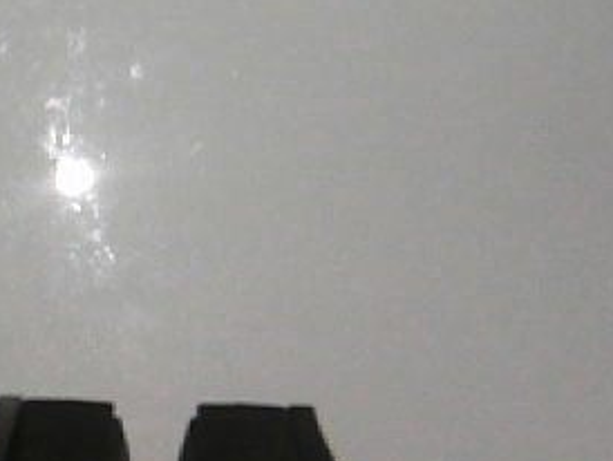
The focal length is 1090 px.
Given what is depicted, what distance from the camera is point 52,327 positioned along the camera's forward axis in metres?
0.332

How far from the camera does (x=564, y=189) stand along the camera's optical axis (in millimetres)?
357

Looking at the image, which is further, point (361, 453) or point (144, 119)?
point (144, 119)

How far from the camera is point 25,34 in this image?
38.3 centimetres

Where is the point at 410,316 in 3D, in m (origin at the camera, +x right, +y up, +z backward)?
(0.031, -0.026, -0.337)

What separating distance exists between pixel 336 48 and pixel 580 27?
0.264 ft

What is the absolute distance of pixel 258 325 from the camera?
33.4cm

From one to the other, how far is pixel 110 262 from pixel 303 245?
0.061m

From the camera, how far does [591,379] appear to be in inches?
12.95

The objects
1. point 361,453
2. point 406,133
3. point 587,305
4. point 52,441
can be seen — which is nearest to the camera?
point 52,441

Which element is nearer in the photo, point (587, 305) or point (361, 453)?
point (361, 453)

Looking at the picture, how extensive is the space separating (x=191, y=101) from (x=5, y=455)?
0.279 meters

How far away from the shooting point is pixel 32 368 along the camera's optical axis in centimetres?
32.6

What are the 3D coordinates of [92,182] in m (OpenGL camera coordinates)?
(-0.070, 0.016, -0.356)

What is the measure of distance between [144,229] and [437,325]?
95mm

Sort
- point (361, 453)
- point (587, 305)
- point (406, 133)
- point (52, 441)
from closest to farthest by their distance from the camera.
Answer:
point (52, 441)
point (361, 453)
point (587, 305)
point (406, 133)

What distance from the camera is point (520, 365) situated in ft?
1.083

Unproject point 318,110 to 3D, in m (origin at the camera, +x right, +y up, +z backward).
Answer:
(0.004, 0.040, -0.369)

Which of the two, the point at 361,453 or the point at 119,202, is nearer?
the point at 361,453

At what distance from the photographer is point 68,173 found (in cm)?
35.7

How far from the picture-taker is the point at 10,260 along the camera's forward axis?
34.3 centimetres

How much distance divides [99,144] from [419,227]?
10.8 cm

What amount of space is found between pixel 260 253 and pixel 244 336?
0.093 ft
